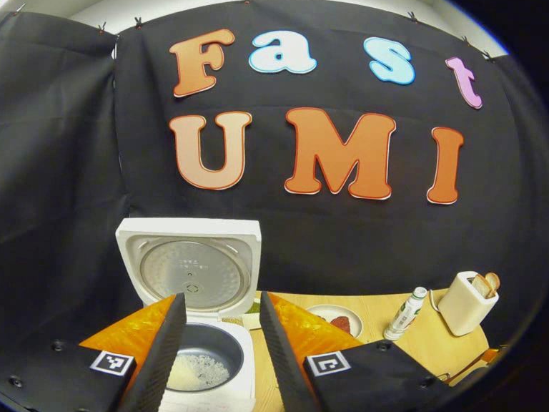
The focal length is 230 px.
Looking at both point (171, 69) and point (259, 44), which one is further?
point (171, 69)

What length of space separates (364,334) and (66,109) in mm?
1335

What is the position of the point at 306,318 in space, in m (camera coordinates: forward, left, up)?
(0.113, -0.021, -0.070)

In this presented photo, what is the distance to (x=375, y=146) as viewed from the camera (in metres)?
0.694

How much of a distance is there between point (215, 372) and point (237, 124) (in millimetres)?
835

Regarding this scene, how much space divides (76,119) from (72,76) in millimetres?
236

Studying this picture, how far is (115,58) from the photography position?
0.711m

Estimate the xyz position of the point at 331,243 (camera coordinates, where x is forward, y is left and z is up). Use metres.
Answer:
(0.793, -0.207, -0.149)

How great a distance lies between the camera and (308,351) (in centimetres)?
8.2

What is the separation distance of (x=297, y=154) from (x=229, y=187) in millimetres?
281

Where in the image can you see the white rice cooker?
(211, 402)

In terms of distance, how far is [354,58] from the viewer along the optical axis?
63.0cm

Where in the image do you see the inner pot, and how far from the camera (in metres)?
(201, 365), 0.370 metres

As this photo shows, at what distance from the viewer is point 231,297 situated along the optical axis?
1.289 feet

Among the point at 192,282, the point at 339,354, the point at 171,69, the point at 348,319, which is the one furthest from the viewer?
the point at 171,69

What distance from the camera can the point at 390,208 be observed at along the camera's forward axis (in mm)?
737

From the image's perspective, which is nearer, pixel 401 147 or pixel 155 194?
pixel 401 147

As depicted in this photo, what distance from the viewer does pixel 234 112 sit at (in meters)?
0.748

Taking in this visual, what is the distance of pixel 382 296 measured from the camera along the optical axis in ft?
2.408
